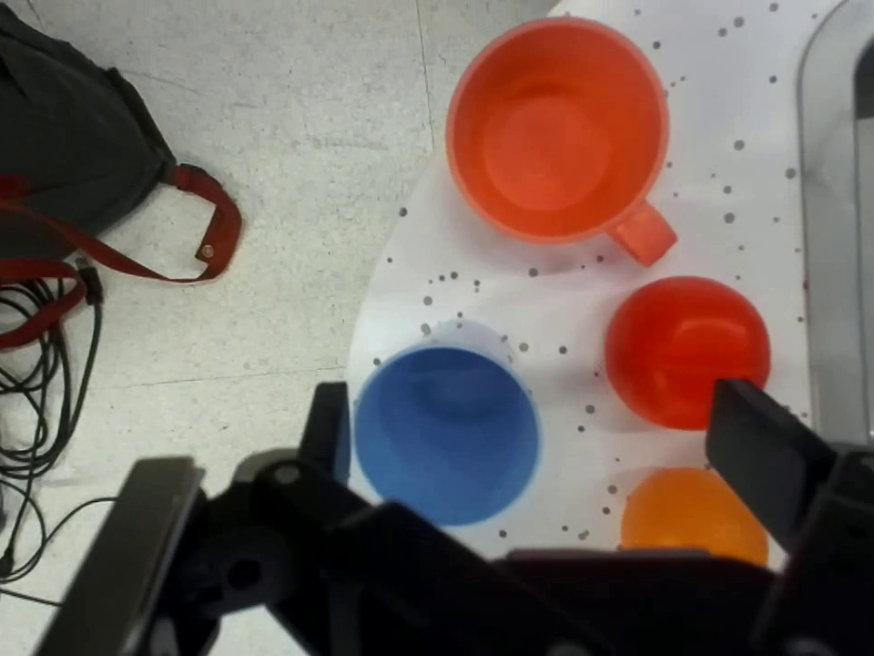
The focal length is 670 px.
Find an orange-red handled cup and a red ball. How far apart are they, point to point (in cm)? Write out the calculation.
Orange-red handled cup: pixel (557, 132), depth ≈ 21.2 cm
Red ball: pixel (688, 352), depth ≈ 18.5 cm
Difference in the image plane ≈ 7.5 cm
Depth difference = 21.2 − 18.5 = 2.7 cm
Straight-line distance = √(difference in the image plane² + depth difference²) = √(7.5² + 2.7²) = 8.0 cm
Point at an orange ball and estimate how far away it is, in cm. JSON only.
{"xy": [692, 514], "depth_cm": 19.9}
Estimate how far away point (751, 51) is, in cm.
20.2
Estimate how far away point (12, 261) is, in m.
0.698
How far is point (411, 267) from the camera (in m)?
0.229
